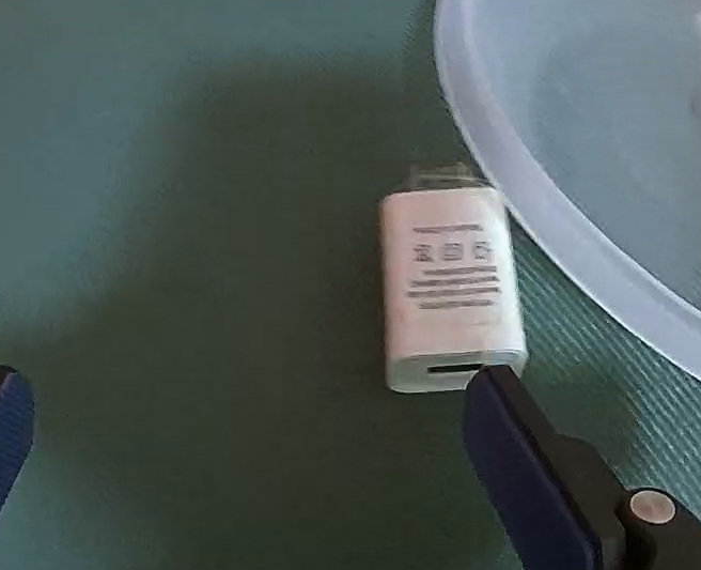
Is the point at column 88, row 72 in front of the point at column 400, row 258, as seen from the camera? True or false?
false

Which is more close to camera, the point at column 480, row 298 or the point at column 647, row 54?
the point at column 480, row 298

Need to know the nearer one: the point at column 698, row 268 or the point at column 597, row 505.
the point at column 597, row 505

